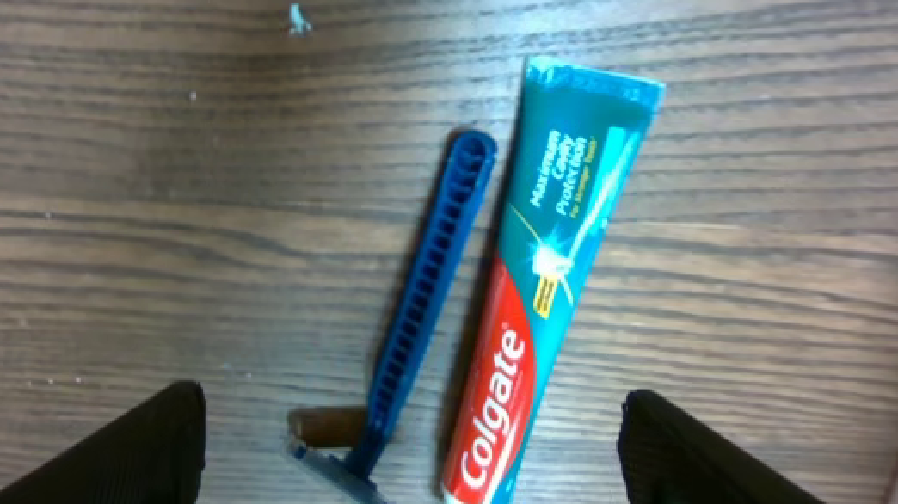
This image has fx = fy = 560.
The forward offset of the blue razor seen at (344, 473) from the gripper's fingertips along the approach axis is 4.7 cm.
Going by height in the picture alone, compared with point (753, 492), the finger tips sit higher.
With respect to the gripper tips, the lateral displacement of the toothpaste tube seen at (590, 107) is 4.5 cm right.
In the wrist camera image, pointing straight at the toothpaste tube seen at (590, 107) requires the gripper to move up.
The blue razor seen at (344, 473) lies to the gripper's left.
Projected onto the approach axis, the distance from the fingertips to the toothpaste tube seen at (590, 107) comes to 6.9 cm.
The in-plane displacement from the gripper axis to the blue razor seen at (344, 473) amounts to 2.2 cm left and 7.5 cm down.
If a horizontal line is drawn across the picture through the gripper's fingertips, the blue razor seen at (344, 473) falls below it.
